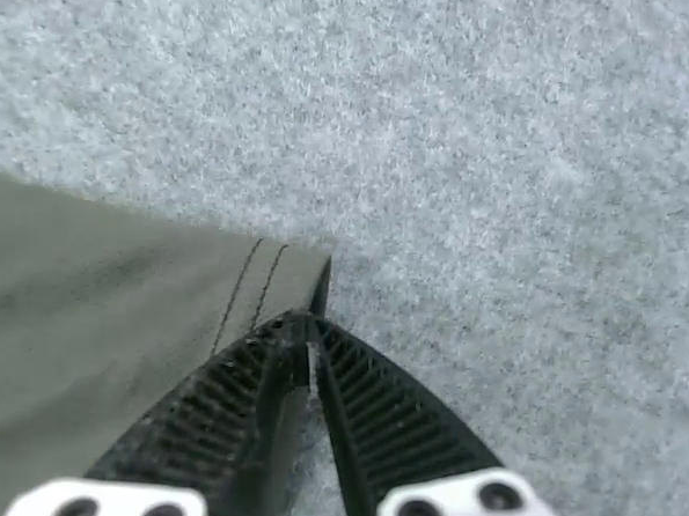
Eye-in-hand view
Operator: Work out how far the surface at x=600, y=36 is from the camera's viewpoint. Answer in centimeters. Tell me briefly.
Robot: The surface at x=600, y=36 lies at roughly 17.4cm from the camera.
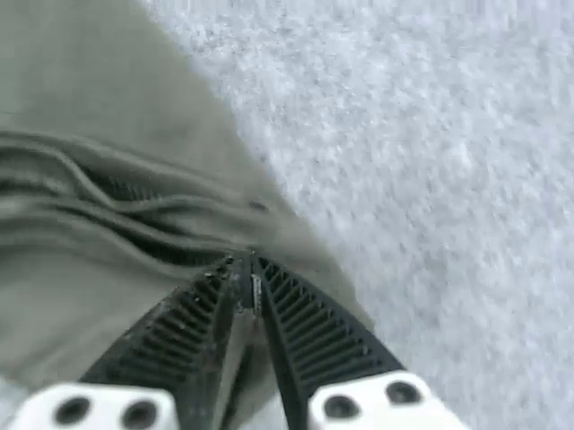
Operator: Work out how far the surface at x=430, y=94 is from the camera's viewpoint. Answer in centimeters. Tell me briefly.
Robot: The surface at x=430, y=94 lies at roughly 18.1cm from the camera.
